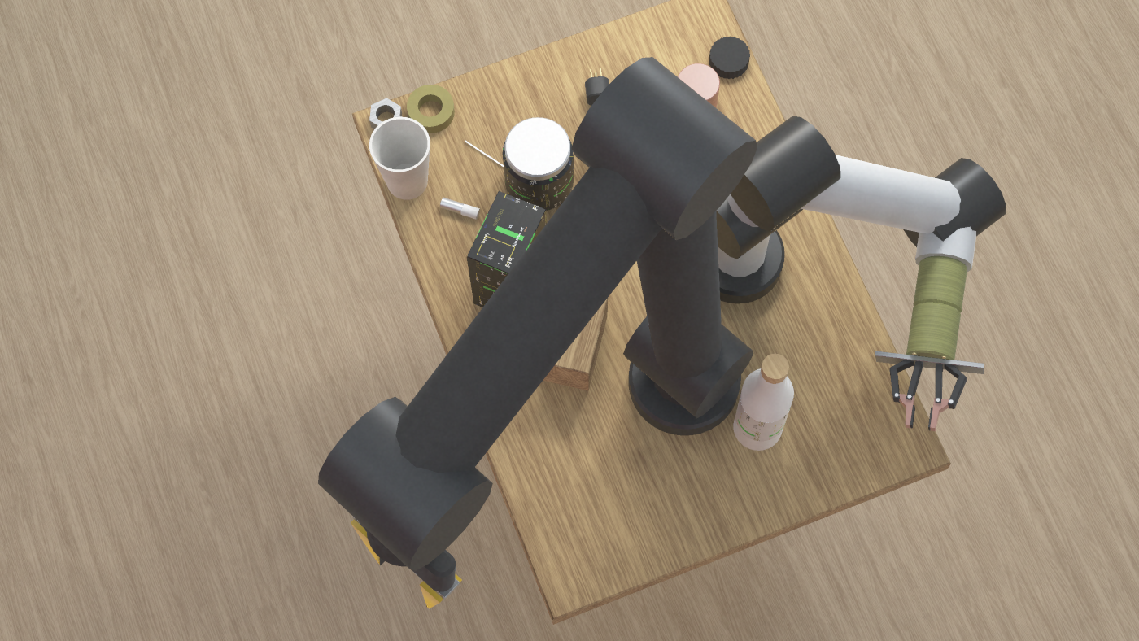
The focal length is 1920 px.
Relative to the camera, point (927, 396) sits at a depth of 9.8 feet.
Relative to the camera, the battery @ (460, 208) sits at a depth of 8.0 feet.
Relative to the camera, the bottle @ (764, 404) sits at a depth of 7.2 feet.
